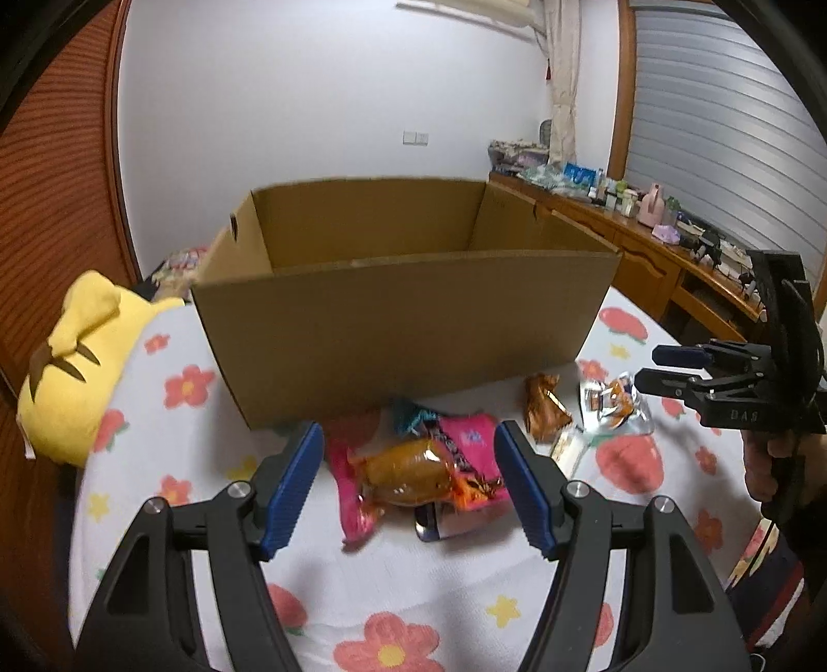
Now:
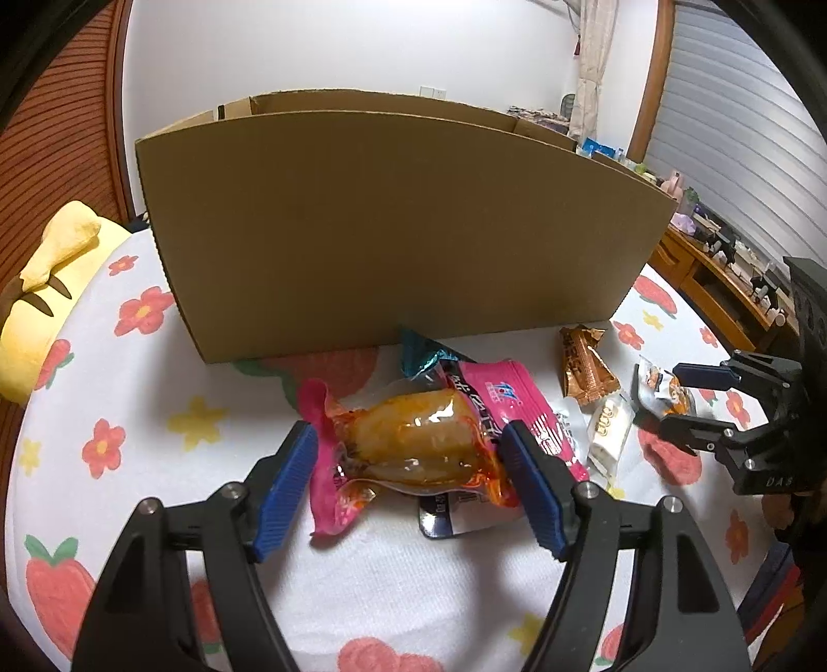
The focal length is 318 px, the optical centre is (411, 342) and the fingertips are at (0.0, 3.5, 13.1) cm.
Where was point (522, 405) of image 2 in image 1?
[487, 446]
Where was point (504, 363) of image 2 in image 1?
[475, 415]
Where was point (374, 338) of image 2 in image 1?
[376, 400]
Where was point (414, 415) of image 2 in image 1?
[405, 457]
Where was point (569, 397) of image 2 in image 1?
[531, 433]
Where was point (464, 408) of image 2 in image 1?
[439, 452]
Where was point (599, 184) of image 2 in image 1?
[546, 270]
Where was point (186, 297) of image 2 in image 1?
[235, 382]
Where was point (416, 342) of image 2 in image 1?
[406, 405]
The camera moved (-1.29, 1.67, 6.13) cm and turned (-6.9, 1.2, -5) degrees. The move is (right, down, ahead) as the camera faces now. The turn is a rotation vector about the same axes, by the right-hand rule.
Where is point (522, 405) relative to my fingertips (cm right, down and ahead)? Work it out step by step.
In image 1: (487, 446)
Lens distortion: small
Corrected for the turn = (487, 446) rotated by (6.9, -1.2, 5) degrees = (470, 410)
Disparity in x = 470 - 522 = -52 px
Pixels from centre = 470 - 411 = 59 px
Depth = (focal length * move right - pixels from centre * move ahead) / disparity = (318 * (-1.29) - 59 * 6.13) / (-52) = (-410.22 - 361.67) / (-52) = -771.89 / (-52) = 14.8 cm
Right of the camera ~ 5.5 cm
Down from the camera ~ 3.1 cm
Offset = (right, down, depth) - fingertips = (5.5, 3.1, 14.8) - (0.0, 3.5, 13.1) = (5.5, -0.4, 1.7) cm
Between the fingers? no
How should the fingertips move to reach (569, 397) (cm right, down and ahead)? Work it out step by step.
In image 1: (531, 433)
Lens distortion: too large to triangulate
Depth by eye ~ 15.9 cm
Right of the camera ~ 8.8 cm
Down from the camera ~ 3.0 cm
Offset = (right, down, depth) - fingertips = (8.8, 3.0, 15.9) - (0.0, 3.5, 13.1) = (8.8, -0.5, 2.8) cm
Between the fingers? no
